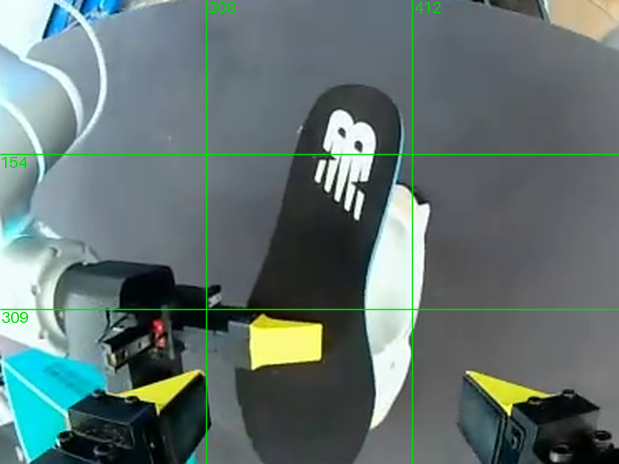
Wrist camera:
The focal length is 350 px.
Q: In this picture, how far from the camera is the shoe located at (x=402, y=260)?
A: About 12.6 inches
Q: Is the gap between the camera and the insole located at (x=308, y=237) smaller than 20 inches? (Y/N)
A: Y
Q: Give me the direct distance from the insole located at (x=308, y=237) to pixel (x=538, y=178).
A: About 12.6 inches
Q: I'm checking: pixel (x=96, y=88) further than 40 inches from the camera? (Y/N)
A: N
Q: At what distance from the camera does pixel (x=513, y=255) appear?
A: About 14.2 inches
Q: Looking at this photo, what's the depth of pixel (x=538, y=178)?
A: About 13.8 inches
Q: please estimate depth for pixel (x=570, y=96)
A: About 13.1 inches
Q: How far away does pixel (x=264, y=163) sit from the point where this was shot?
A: About 17.0 inches
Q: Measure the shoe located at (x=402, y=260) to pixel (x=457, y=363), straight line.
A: About 6.8 inches
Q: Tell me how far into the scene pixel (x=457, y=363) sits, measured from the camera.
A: About 15.0 inches
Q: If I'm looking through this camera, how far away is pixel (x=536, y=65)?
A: About 13.5 inches
